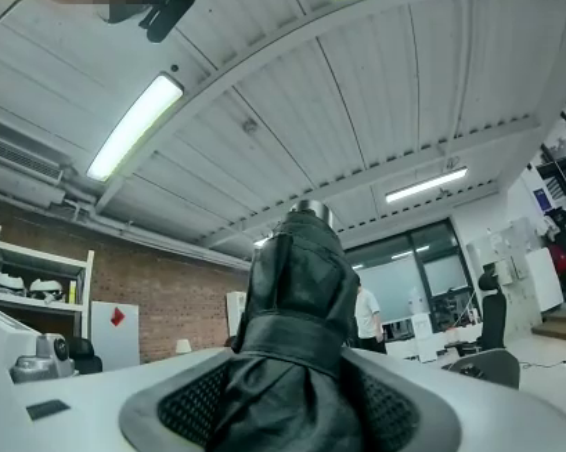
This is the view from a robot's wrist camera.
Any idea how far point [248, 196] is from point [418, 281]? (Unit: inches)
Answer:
Roughly 144.4 inches in a straight line.
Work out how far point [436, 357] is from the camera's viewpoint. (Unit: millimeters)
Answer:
Point [436, 357] sits about 2666 millimeters away.
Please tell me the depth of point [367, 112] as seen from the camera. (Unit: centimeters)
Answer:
193.1 centimeters from the camera.
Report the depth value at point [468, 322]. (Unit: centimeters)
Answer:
287.1 centimeters.
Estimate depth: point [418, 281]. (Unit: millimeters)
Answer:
I'd estimate 3706 millimeters.
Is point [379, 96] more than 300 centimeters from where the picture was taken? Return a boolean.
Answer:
False
